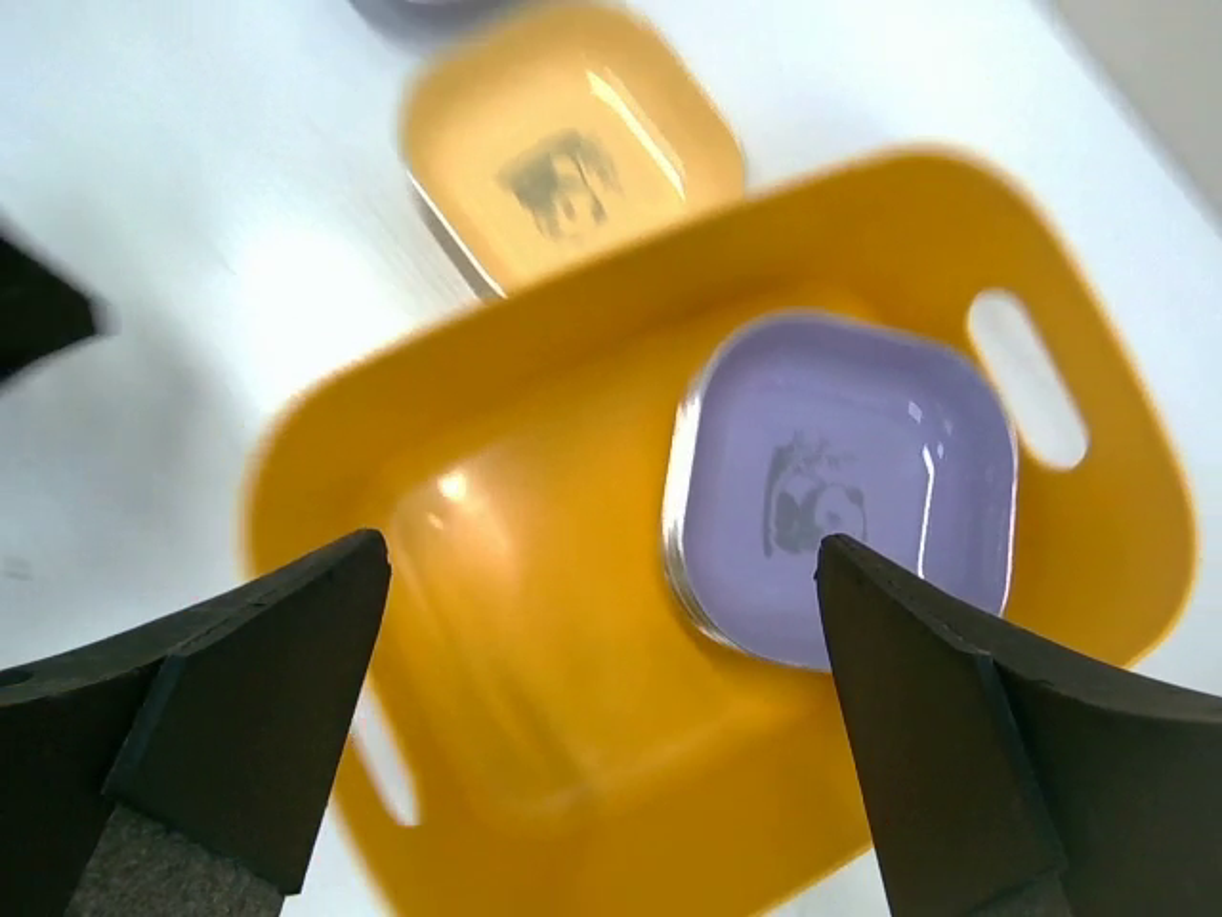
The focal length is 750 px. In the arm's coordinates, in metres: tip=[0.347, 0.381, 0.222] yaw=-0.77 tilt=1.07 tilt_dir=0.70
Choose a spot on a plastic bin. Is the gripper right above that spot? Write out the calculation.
Plastic bin: pixel (554, 765)
Spot straight below the gripper: (543, 579)
Gap right in the picture ≈ 0.007 m
Gap up in the picture ≈ -0.081 m
Picture right, in the arm's axes = (cos(yaw), sin(yaw)) = (cos(-0.77), sin(-0.77)) = (0.718, -0.696)
Picture up, in the arm's axes = (-sin(yaw), cos(yaw)) = (0.696, 0.718)
Move = gap right × picture right + gap up × picture up = 0.007 × (0.718, -0.696) + (-0.081) × (0.696, 0.718) = (-0.051, -0.063) m
Target = tip + move = (0.347, 0.381) + (-0.051, -0.063) = (0.296, 0.318) m
Length of the move = √((-0.051)² + (-0.063)²) = 0.081 m
Lined up (within 0.02 m)? 0.081 ≥ 0.02, so no
